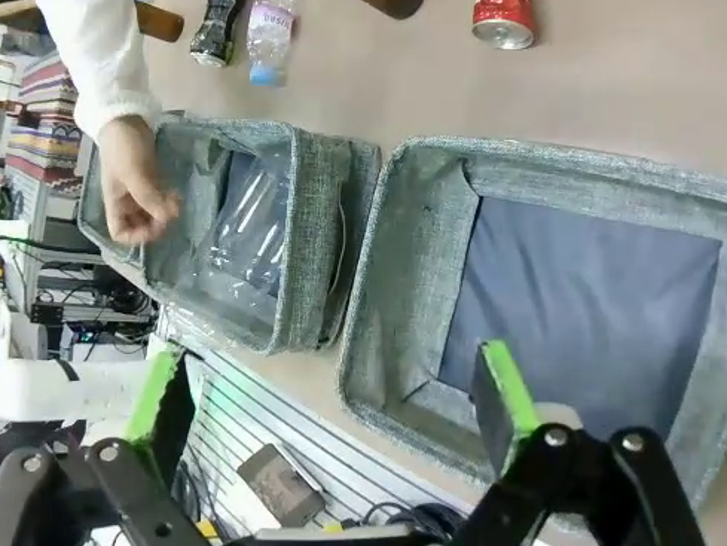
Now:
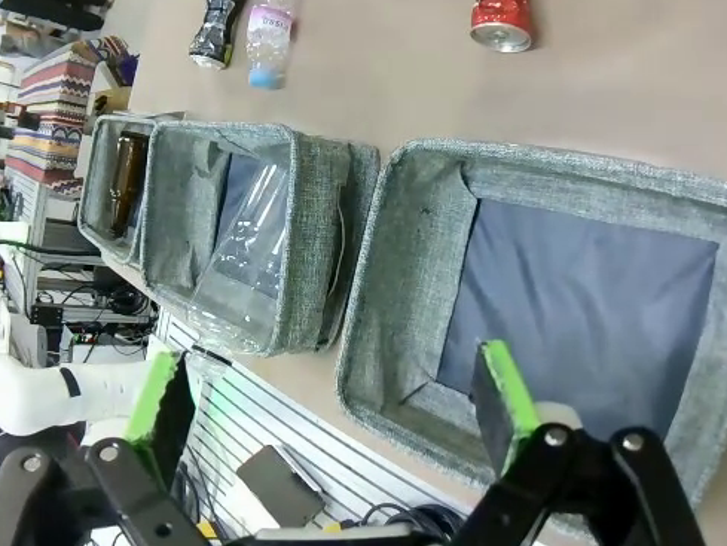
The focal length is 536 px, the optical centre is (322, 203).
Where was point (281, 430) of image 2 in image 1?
[282, 429]
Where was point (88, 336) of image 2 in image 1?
[89, 335]
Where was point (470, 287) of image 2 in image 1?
[472, 285]
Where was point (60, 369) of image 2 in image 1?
[61, 368]
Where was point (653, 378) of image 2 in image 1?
[656, 376]
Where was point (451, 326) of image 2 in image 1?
[452, 324]
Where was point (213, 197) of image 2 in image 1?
[214, 195]
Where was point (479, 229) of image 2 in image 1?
[481, 227]
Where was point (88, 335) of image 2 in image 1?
[89, 334]
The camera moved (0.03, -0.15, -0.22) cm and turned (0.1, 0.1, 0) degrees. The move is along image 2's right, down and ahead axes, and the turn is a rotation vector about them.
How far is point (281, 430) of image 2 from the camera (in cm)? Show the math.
In image 1: (282, 429)
Lens distortion: too large to triangulate
Depth by eye ≈ 78.9 cm
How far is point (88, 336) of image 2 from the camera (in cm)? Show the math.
In image 1: (89, 335)
Lens distortion: too large to triangulate
Depth by eye ≈ 248.5 cm
